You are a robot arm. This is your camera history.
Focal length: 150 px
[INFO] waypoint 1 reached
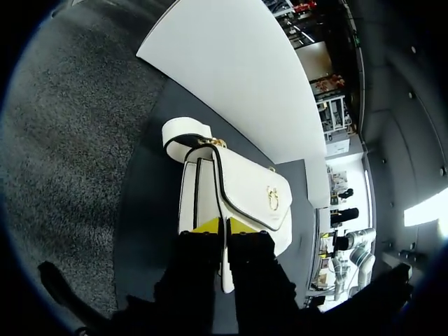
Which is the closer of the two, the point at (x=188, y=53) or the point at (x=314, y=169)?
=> the point at (x=188, y=53)
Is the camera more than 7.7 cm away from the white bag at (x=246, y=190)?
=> yes
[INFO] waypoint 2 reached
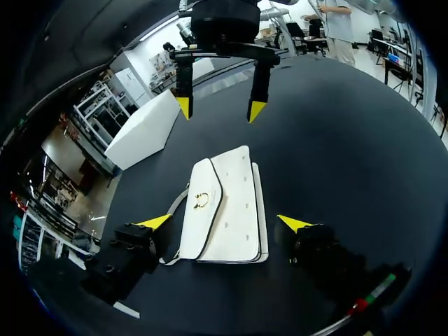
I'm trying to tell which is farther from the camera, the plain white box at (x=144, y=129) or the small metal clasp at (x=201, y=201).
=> the plain white box
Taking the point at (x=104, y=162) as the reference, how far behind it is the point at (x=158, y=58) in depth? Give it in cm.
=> 111 cm
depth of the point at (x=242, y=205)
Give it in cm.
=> 21 cm
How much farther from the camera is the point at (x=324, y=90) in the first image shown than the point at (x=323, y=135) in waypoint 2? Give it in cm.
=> 180 cm
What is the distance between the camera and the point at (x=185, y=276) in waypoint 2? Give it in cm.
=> 22 cm
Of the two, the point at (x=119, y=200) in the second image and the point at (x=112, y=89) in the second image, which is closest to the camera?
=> the point at (x=119, y=200) in the second image
